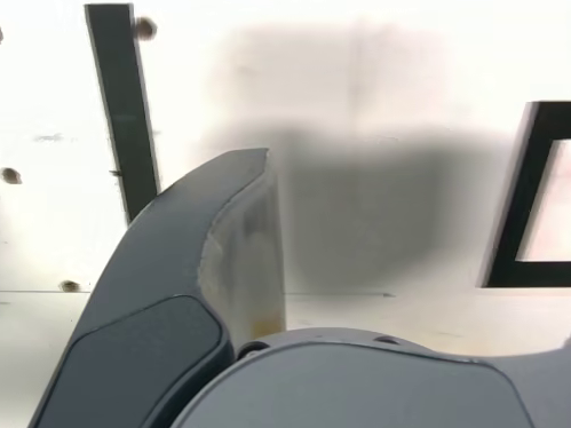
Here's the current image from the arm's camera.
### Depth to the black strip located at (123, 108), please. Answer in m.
0.196m

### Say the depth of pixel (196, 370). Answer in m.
0.064m

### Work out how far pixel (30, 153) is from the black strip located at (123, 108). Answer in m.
0.053m

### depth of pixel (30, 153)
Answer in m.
0.205m

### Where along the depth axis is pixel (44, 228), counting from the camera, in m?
0.227m

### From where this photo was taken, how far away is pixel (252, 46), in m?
0.184m

